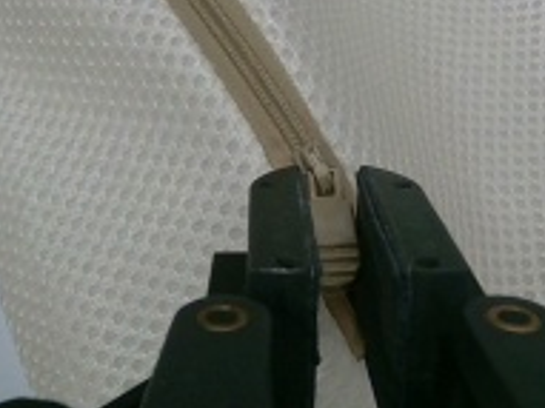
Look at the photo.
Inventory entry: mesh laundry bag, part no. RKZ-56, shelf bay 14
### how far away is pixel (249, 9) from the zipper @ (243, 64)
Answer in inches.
0.6 inches

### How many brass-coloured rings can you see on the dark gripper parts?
There are two brass-coloured rings.

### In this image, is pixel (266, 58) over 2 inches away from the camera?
Yep

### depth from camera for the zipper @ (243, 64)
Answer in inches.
4.7 inches

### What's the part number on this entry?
It's RKZ-56.

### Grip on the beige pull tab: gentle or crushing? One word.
Gentle

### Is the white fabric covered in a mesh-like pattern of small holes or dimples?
Yes, it is.

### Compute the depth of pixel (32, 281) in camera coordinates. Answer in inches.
5.2 inches

